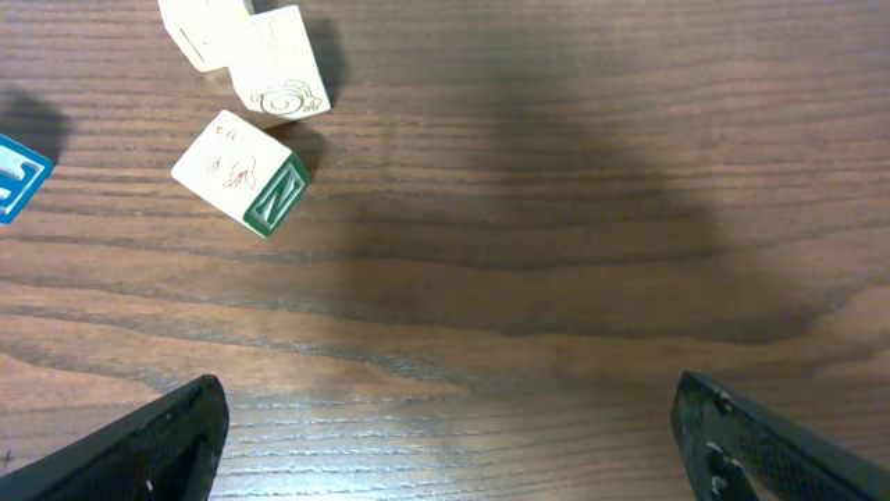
(1) sideways offset the pale block located at (242, 171) vs gripper
Write numbers in words.
Solution: Left sixty-eight millimetres.
(2) From the wrist camera, does the blue-topped block located at (25, 167) show up left or right of the gripper?
Solution: Left.
(3) Determine the axial distance between the fingertips and the blue-topped block located at (25, 167). Write numbers in words.
Solution: Ninety-four millimetres.
(4) how much further does the gripper need to advance to be level with the pale block located at (242, 171)
Write numbers in words.
Solution: Seventy-eight millimetres.
